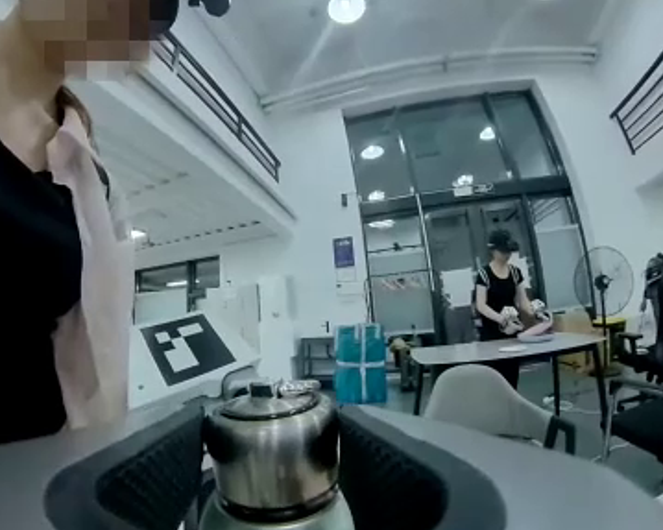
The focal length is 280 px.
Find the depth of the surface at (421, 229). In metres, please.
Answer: about 4.229 m
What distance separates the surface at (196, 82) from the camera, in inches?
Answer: about 93.3 in
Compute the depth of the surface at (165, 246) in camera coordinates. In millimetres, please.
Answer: about 4781 mm
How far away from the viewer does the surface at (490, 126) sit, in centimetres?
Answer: about 436.1 cm
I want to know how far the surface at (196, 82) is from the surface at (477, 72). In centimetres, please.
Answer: about 451.7 cm
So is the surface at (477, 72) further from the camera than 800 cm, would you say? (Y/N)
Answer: N
